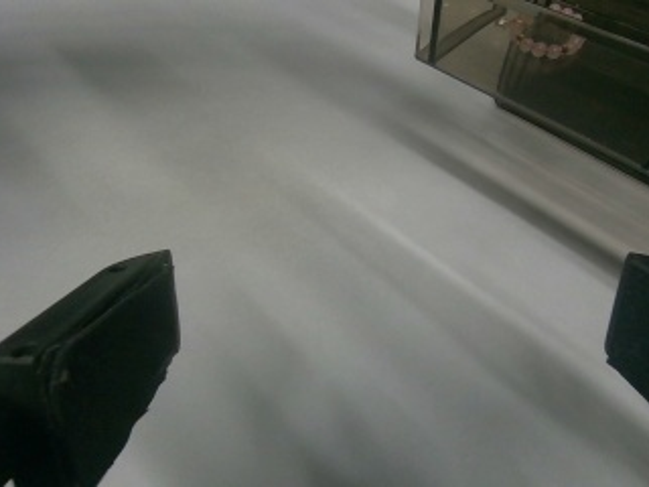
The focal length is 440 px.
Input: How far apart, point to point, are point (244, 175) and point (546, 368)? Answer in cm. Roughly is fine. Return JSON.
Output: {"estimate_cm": 15}
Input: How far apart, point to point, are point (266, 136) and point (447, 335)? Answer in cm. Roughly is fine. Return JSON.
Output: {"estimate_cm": 13}
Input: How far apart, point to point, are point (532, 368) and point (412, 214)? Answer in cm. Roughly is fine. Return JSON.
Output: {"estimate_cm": 8}
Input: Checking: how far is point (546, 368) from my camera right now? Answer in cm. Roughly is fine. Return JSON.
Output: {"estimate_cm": 15}
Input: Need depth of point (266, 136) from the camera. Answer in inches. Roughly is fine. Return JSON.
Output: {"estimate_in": 9}
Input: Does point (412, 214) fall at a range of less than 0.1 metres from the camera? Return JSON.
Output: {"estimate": false}
